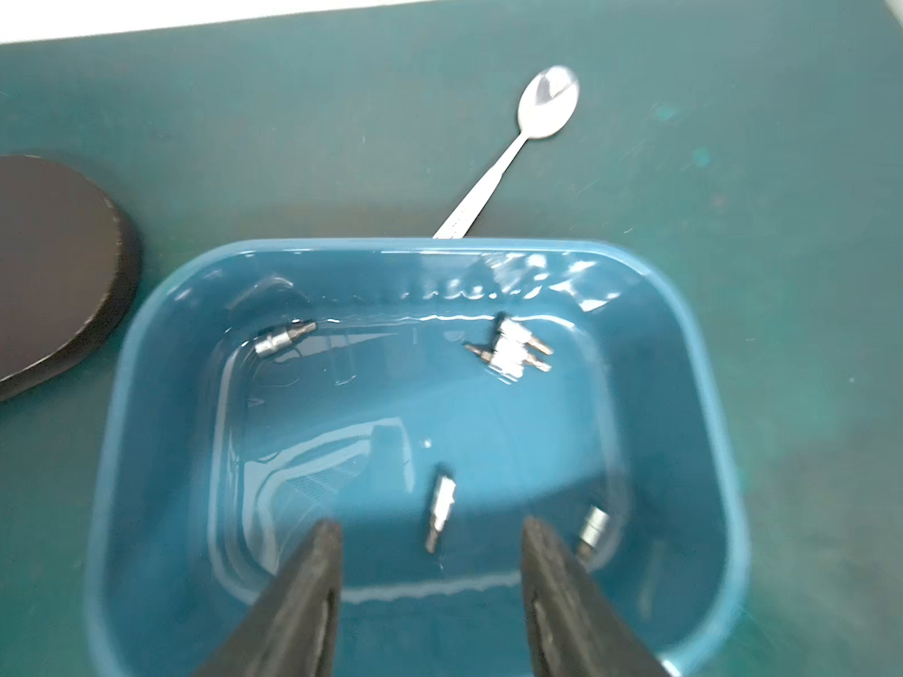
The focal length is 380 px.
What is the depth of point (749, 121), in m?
0.297
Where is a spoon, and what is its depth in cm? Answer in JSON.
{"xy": [549, 97], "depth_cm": 26.2}
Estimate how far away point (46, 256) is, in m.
0.195
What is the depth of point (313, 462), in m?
0.196
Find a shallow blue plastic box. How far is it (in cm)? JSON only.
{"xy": [248, 446], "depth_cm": 19.2}
